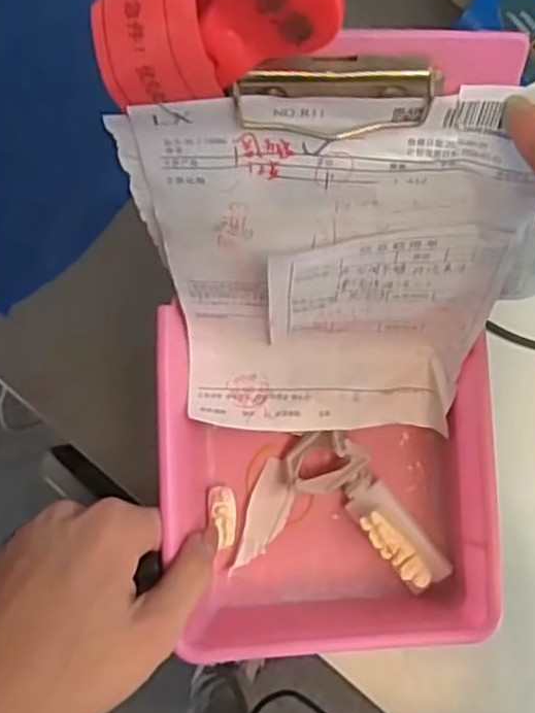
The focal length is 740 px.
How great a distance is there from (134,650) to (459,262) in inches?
8.40

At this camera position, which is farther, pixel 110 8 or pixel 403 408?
pixel 403 408

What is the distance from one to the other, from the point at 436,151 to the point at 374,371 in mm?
144

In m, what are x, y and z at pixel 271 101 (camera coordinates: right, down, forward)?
(0.002, -0.083, 0.248)

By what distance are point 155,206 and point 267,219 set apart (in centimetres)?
4.3

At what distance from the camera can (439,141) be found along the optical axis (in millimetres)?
262

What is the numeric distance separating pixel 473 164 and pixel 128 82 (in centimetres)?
12.3

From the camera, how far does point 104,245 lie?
1.457ft

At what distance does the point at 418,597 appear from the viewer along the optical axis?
39.2cm

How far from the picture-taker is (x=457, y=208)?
0.947 ft

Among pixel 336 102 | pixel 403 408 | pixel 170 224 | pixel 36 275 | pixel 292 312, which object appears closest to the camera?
pixel 336 102

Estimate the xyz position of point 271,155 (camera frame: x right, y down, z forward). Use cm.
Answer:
(0.2, -7.1, 26.8)

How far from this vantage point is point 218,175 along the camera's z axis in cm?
27.5

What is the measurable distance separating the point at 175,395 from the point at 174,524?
0.062 meters

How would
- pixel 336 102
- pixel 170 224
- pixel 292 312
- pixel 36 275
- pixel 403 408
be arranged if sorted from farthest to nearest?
pixel 36 275 > pixel 403 408 > pixel 292 312 > pixel 170 224 > pixel 336 102

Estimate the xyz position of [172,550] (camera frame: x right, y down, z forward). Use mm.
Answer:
(-43, 90, 346)

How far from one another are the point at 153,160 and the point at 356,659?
1.015 ft

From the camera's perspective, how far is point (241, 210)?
0.292 meters

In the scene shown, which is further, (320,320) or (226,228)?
(320,320)

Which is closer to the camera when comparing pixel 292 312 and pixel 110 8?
pixel 110 8

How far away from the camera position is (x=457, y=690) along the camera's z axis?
0.429 m

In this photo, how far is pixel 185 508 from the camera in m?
0.361

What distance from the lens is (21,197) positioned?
463mm
